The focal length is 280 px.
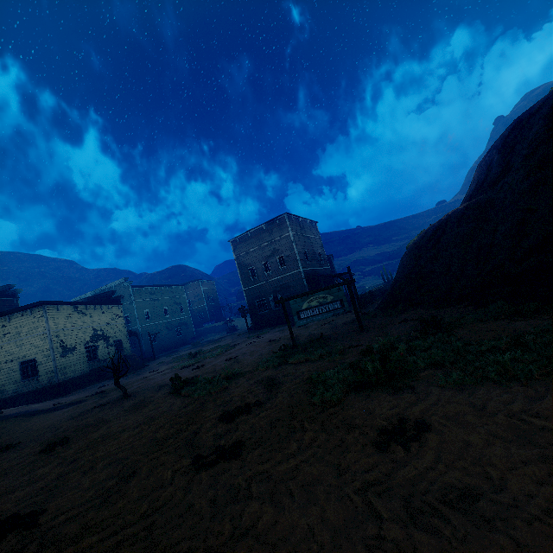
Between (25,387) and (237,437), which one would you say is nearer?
(237,437)

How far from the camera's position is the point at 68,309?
2380 centimetres

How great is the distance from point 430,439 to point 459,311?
7.60 m

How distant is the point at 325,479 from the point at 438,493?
1.11m

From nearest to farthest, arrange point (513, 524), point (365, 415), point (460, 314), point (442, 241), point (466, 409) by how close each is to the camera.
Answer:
point (513, 524), point (466, 409), point (365, 415), point (460, 314), point (442, 241)

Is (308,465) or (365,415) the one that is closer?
(308,465)

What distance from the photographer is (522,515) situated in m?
1.97

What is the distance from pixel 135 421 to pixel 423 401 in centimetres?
725

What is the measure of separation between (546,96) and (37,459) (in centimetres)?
2025

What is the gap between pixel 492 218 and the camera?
9.32 m

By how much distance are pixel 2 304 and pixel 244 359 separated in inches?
1300

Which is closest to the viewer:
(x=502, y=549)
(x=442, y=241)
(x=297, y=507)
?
(x=502, y=549)

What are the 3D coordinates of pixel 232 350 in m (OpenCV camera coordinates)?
(-2.86, 4.84, 18.11)

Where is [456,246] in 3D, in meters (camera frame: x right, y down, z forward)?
(7.05, -1.17, 10.81)

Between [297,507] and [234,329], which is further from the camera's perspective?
[234,329]

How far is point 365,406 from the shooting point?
14.5 ft

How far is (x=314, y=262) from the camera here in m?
31.5

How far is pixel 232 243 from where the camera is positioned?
32.9 metres

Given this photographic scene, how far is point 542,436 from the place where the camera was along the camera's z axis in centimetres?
270

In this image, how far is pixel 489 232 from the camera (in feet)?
30.8

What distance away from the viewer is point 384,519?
226 centimetres

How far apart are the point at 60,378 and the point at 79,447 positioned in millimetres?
19127

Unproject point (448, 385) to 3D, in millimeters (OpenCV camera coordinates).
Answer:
(2691, 1706, 4316)
